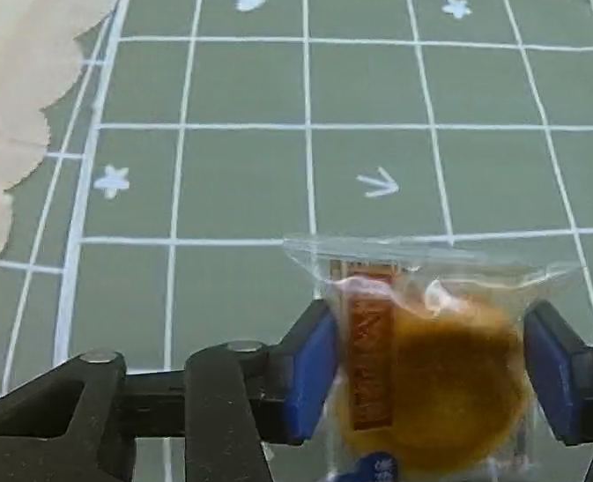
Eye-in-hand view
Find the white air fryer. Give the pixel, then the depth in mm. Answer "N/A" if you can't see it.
N/A
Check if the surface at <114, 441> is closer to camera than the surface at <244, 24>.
Yes
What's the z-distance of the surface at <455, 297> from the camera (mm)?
Approximately 141 mm
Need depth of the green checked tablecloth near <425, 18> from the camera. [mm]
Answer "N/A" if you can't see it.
Approximately 285 mm
